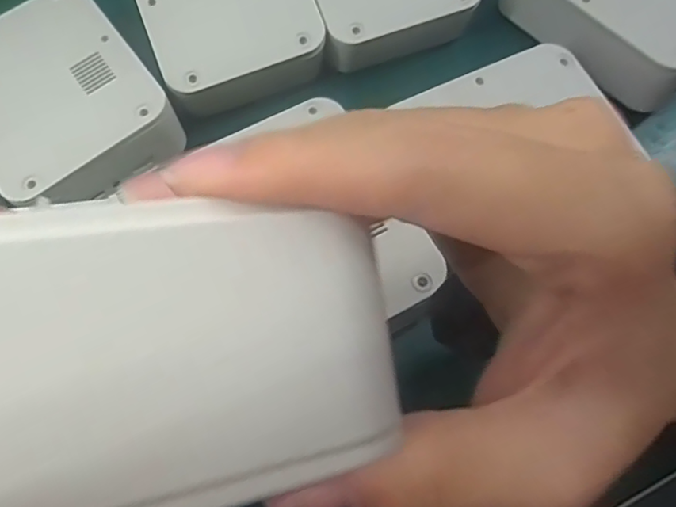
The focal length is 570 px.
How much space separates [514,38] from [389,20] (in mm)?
101

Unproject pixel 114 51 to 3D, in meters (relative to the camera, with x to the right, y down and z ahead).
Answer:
(-0.127, -0.115, 0.309)

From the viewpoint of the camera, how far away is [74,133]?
292mm

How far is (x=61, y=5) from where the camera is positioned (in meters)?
0.321

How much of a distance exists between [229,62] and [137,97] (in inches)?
2.23

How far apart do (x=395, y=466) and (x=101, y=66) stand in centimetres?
28.3

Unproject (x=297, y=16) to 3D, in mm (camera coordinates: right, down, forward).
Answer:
(-24, -139, 321)

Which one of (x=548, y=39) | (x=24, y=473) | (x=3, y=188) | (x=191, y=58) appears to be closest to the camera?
(x=24, y=473)

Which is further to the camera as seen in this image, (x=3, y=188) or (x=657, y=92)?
(x=657, y=92)

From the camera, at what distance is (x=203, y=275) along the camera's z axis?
87mm

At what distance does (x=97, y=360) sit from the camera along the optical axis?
81 mm

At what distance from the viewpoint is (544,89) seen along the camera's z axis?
317 mm

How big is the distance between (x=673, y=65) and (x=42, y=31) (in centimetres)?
35.2

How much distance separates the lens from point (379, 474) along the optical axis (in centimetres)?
10.1

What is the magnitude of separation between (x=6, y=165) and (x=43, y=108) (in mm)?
37

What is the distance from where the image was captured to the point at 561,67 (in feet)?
1.052

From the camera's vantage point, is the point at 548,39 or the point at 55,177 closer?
the point at 55,177

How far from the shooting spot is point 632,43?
0.310 metres

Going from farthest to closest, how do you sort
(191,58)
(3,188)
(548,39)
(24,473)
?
(548,39) > (191,58) > (3,188) > (24,473)

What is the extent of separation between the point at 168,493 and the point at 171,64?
0.917 ft

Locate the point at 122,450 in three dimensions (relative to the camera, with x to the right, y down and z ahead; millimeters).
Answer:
(-30, 27, 81)

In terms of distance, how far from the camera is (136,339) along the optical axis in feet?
0.273

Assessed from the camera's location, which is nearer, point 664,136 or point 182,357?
point 182,357
